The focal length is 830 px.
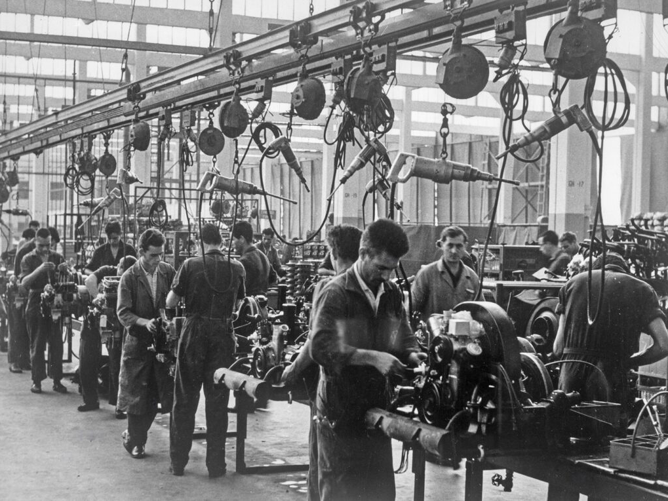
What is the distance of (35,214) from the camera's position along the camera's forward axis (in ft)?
84.2

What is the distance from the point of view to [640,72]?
1615cm

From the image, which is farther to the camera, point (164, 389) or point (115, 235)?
point (115, 235)

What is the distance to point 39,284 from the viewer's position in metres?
8.89

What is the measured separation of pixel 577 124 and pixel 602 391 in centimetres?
148

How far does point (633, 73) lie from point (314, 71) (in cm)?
1347

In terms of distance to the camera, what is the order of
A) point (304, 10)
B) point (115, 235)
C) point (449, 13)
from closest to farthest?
point (449, 13), point (115, 235), point (304, 10)

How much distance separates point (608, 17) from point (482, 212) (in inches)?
824

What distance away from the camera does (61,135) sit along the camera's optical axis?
28.7ft

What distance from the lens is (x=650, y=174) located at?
651 inches

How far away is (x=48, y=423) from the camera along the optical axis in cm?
713

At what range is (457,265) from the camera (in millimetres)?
5812

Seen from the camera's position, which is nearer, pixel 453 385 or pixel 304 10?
pixel 453 385

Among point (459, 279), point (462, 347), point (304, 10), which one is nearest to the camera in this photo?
point (462, 347)

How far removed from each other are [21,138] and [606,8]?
9.48 m

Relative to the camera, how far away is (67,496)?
16.7 feet

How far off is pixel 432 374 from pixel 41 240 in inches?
274

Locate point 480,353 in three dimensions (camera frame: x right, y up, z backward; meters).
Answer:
(0.52, -0.36, -2.91)

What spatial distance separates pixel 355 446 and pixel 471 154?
73.5 ft

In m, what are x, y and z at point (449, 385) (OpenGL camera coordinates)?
(0.41, -0.48, -2.94)

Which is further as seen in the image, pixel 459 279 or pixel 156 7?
pixel 156 7

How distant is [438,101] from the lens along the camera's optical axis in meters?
22.0

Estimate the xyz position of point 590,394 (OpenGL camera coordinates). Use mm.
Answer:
(1279, -716, -4109)
